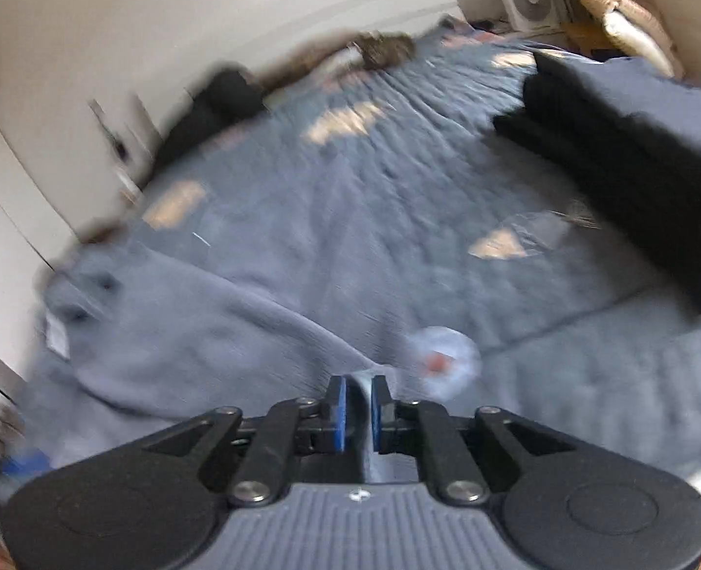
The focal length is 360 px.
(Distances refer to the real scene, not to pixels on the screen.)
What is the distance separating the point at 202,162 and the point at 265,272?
3.247 ft

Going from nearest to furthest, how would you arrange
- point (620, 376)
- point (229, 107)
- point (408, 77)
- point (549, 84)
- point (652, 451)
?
1. point (652, 451)
2. point (620, 376)
3. point (549, 84)
4. point (408, 77)
5. point (229, 107)

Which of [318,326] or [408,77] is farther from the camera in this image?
[408,77]

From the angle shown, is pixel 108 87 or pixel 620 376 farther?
pixel 108 87

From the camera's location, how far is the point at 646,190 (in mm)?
238

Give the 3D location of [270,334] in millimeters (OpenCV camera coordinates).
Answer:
(-83, 51, 370)

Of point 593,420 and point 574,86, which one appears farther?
point 574,86

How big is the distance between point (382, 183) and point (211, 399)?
15.00 inches

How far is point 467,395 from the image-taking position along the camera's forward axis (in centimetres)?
24.5

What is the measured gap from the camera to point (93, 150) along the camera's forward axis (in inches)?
67.40

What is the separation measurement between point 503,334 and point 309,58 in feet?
4.746

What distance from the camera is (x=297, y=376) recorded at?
31.5 cm

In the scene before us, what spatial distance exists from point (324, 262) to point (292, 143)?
1.985 feet

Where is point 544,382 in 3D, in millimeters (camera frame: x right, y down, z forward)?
(137, 68, 225)

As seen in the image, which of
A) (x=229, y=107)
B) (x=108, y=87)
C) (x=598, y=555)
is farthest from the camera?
(x=108, y=87)

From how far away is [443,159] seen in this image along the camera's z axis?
0.505 meters

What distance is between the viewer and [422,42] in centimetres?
132.1

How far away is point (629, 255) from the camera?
25.4cm

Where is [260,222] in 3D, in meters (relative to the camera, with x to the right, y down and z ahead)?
(-0.149, -0.103, 0.585)

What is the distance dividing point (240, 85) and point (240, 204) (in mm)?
916

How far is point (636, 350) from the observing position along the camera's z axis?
0.201 meters

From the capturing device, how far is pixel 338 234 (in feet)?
1.480

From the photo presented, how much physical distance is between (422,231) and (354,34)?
1449 mm
